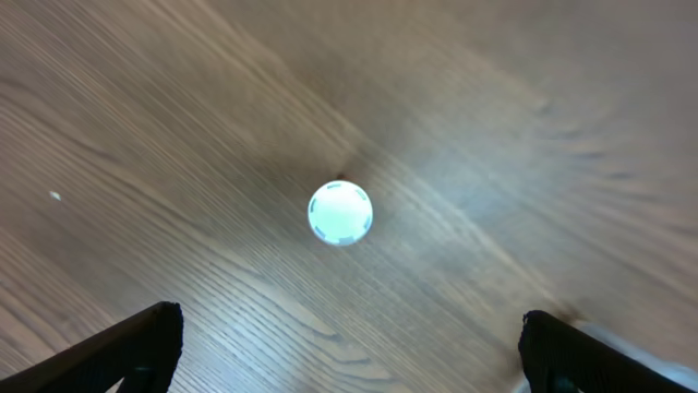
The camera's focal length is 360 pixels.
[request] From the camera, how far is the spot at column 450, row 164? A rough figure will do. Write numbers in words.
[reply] Three hundred seventeen millimetres.
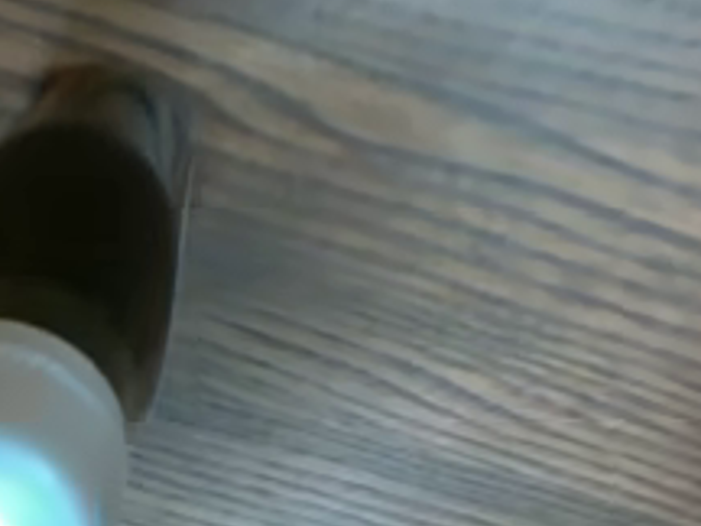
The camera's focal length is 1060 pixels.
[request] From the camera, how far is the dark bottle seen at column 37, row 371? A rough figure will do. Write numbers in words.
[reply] One hundred millimetres.
